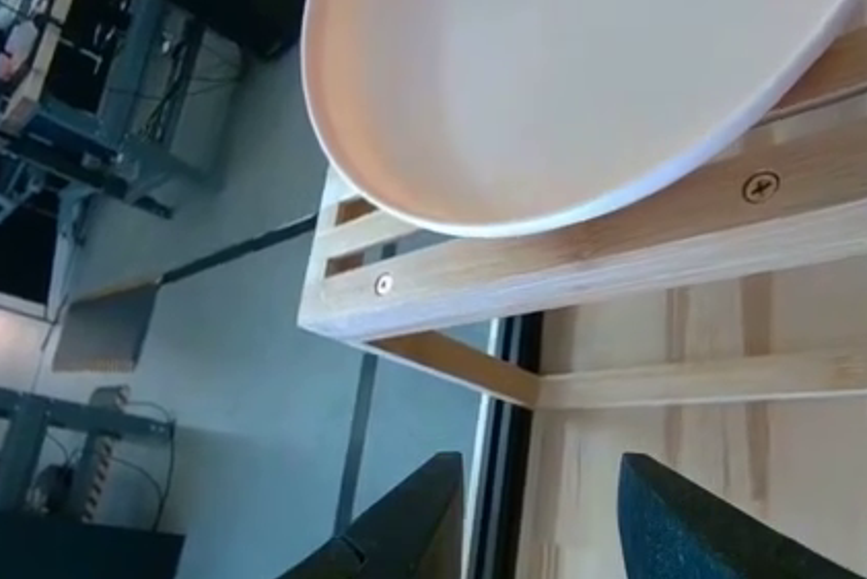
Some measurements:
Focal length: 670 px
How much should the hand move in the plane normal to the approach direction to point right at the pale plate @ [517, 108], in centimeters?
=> left 0.1; up 6.1
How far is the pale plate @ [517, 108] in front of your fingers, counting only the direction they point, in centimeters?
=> 14.5
